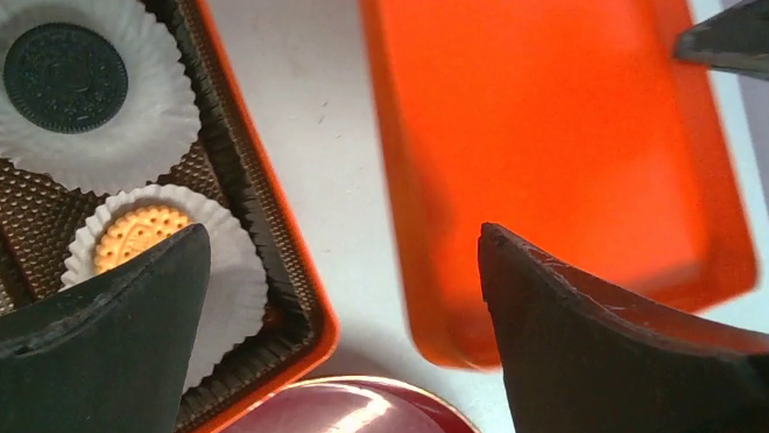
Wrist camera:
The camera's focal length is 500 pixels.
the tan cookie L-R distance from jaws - Left by 8cm
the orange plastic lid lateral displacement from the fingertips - Right by 9cm
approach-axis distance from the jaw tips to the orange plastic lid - 8cm
